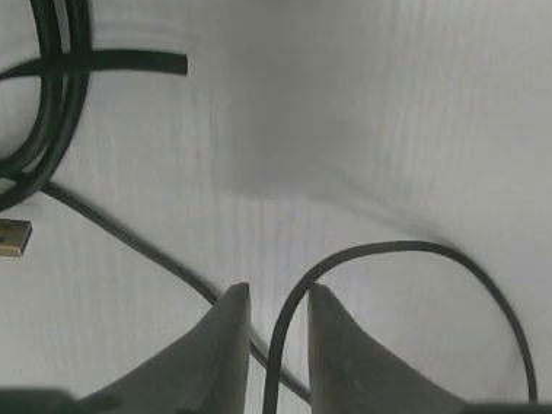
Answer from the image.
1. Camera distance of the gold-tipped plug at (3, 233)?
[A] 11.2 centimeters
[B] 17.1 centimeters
B
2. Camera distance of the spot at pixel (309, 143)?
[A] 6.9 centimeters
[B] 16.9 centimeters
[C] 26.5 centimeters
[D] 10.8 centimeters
B
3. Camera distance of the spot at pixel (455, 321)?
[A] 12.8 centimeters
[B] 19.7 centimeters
B
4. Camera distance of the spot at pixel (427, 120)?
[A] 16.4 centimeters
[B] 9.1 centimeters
A
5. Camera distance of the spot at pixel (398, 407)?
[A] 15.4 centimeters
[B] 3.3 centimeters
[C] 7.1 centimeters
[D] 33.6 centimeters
C
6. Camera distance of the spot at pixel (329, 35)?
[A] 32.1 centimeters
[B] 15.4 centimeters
B
